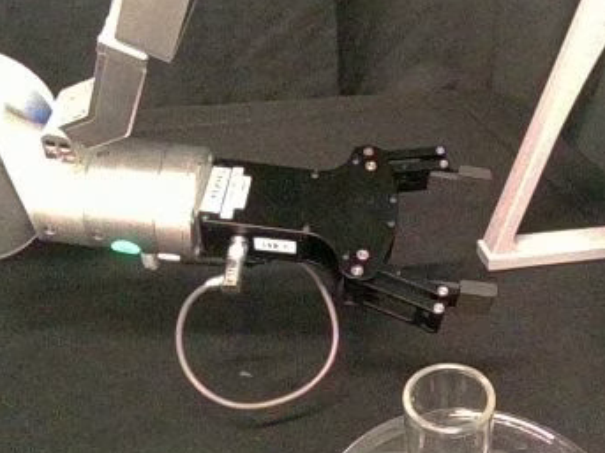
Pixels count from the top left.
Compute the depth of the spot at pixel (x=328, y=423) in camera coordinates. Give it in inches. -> 14.9 in or so.
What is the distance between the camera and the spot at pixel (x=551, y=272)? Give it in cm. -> The camera is 49.3 cm from the spot at pixel (x=551, y=272).
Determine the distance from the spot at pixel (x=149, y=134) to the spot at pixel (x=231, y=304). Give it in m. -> roughly 0.303 m
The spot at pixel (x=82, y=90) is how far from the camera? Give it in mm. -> The depth is 322 mm.
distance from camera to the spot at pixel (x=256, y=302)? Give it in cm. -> The spot at pixel (x=256, y=302) sits about 46.9 cm away.
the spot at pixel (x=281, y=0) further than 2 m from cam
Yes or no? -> No.
